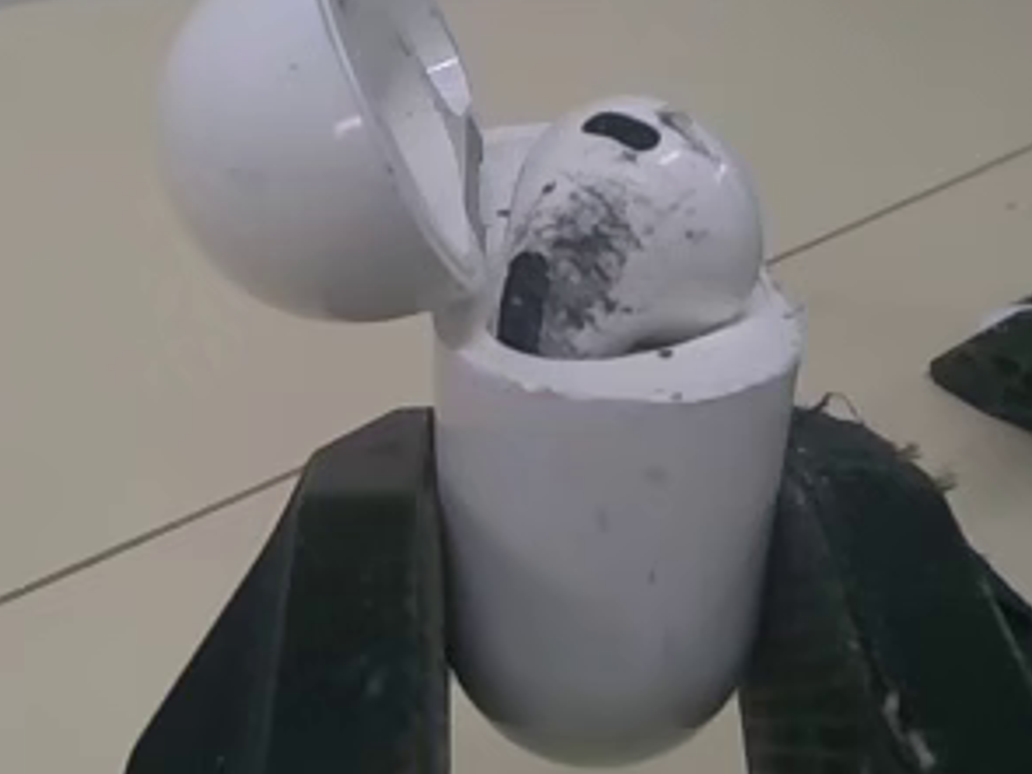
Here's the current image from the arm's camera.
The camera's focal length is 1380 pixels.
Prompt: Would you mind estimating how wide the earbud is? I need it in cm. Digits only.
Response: 1.4

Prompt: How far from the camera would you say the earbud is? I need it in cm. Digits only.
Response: 7.1

